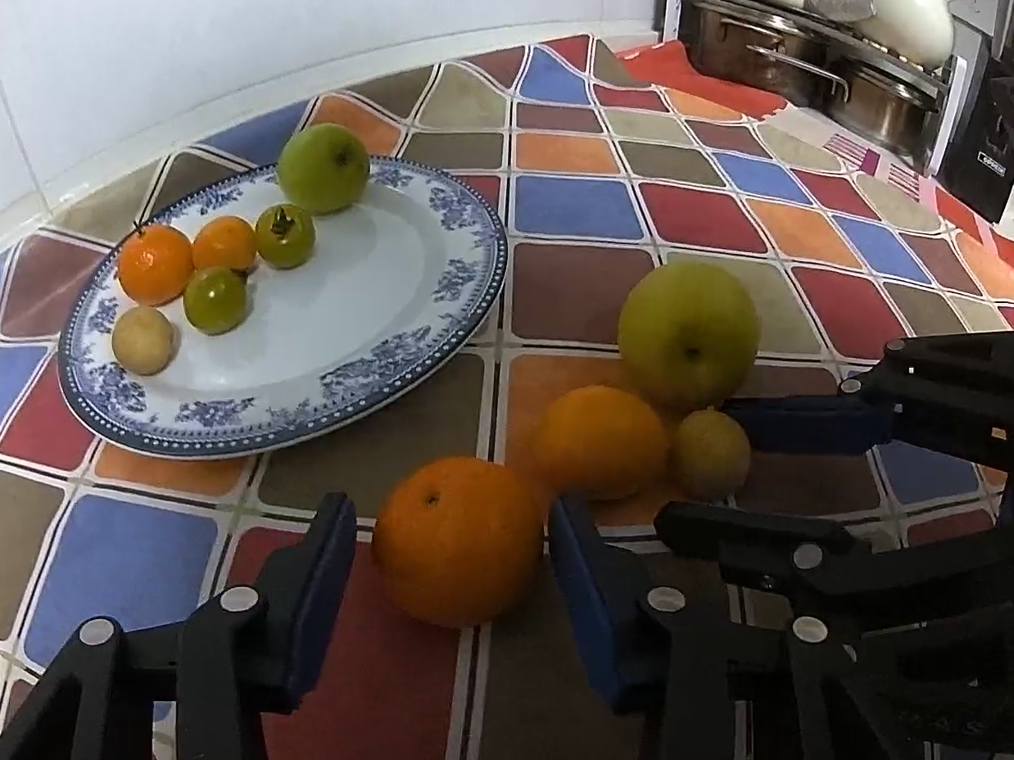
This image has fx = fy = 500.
Query: Considering only the image's vertical axis, to reach the blue-patterned plate near (405, 272), which way does the orange near (459, 531) need to move?
a) up
b) down
Result: a
Query: To reach the orange near (459, 531) in this image, which way should the green apple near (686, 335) go vertically?
a) down
b) up
Result: a
Query: Given a maximum jaw aperture of 2.1 centimetres, is the orange near (459, 531) too wide to be grasped between the jaws?
a) Yes
b) No
Result: a
